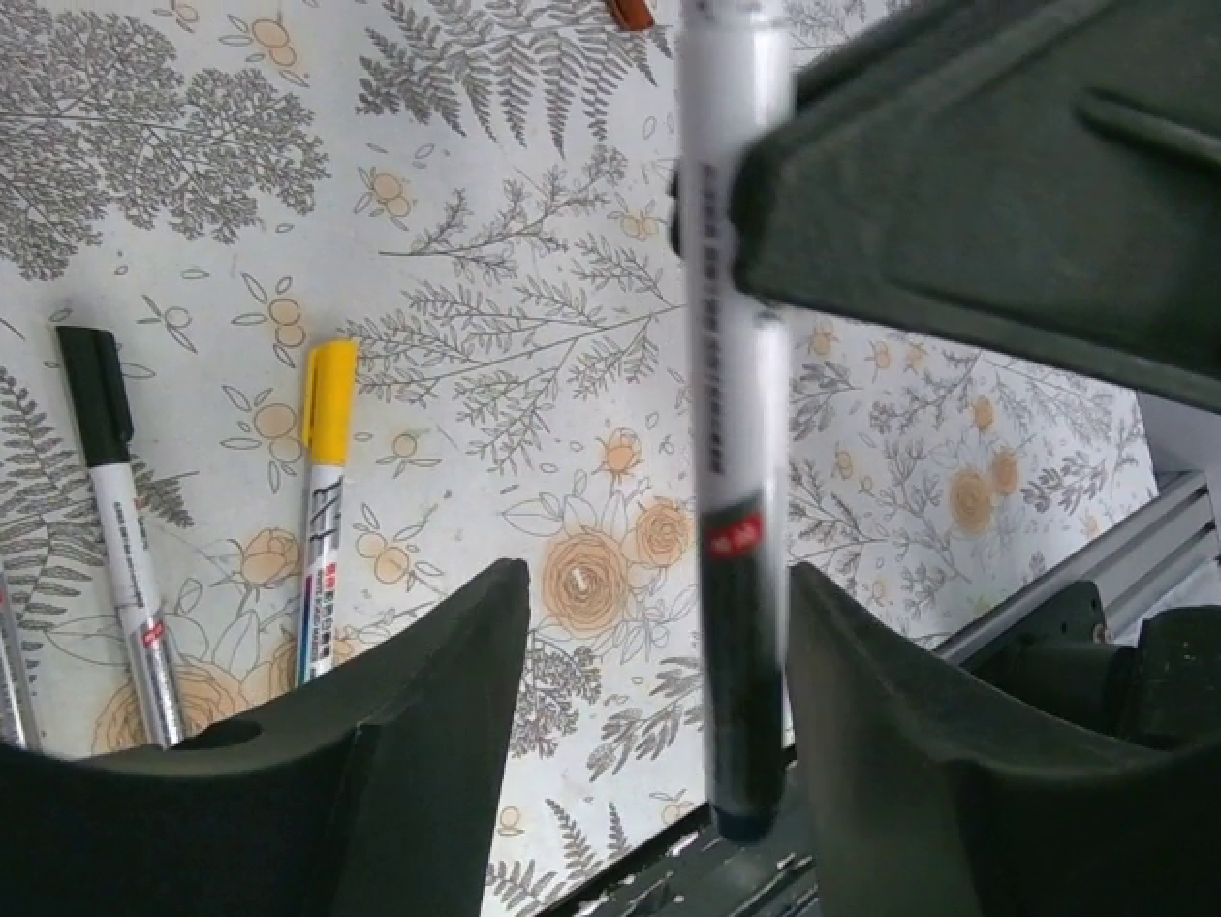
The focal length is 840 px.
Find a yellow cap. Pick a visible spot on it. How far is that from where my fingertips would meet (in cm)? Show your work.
Where the fingertips would meet: pixel (653, 582), depth ~ 14.9 cm
Yellow cap: pixel (330, 369), depth ~ 27.1 cm
Forward = object depth - fingertip depth = 27.1 - 14.9 = 12.2 cm
Right of the fingertips ~ -10.7 cm
Down from the fingertips ~ -5.3 cm
Straight-line distance = sqrt(forward**2 + right**2 + down**2) = sqrt(12.2**2 + (-10.7)**2 + (-5.3)**2) = 17.1 cm
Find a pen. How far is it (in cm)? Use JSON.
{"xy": [101, 415], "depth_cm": 23.2}
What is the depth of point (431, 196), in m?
0.308
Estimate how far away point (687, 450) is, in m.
0.366
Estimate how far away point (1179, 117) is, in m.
0.081
